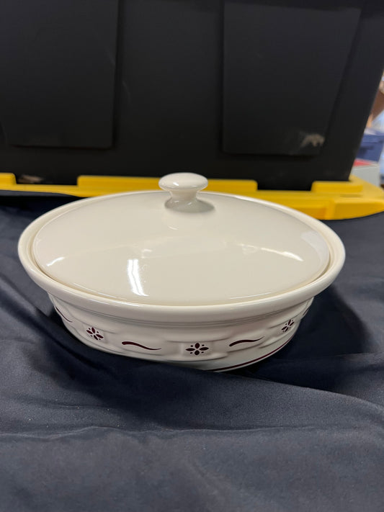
The z-distance from the camera to the round lid knob is 0.460 meters.
Comparing how far the point at (108,364) and the point at (306,327) are from the camera, the nearer is the point at (108,364).
The white ceramic casserole dish has a depth from the camera of 0.394 meters.
From the look of it, the point at (235,344) is 0.413 meters from the camera.
From the viewpoint of this photo, the point at (155,235) is 0.433 meters away.
The estimated distance from the round lid knob at (185,191) to the point at (155,235) is 0.056 meters.
The Euclidean distance from the white ceramic casserole dish at (180,274) to the point at (108,364) measures 0.113 meters.
The segment joining the point at (235,344) and the point at (306,327) has a length of 0.148 meters.
